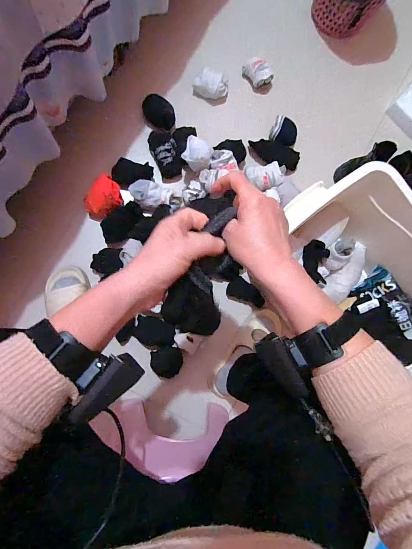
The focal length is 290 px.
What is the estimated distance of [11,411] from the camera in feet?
0.717

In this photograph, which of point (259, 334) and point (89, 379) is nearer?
point (89, 379)

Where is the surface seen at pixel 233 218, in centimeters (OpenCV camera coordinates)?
(3.1, -6.4, 33.2)

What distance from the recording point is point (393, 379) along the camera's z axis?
267 mm

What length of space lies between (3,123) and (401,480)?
661mm

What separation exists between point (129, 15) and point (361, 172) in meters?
0.601

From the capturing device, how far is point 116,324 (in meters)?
0.272

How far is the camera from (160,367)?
28.90 inches

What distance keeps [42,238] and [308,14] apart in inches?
38.30

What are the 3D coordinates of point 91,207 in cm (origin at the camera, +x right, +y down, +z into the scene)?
(-28.5, -16.6, 72.2)

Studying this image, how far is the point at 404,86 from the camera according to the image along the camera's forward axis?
0.909 meters

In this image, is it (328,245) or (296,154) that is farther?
(296,154)

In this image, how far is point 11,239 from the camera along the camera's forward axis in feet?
2.078

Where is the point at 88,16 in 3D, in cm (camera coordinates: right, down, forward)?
(-19.8, -43.4, 48.9)

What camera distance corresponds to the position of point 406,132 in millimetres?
914

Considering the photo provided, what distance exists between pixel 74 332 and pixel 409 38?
1.346m

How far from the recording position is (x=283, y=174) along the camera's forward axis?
2.589 ft

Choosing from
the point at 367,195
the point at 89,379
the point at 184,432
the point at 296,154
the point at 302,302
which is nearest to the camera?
the point at 89,379

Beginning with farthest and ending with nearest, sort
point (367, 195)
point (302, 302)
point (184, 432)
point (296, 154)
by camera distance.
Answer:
point (296, 154), point (184, 432), point (367, 195), point (302, 302)

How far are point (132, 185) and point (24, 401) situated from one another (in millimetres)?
589

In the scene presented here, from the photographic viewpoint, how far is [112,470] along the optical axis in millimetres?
333

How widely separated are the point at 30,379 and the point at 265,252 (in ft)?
0.794

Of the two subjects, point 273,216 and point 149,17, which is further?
point 149,17
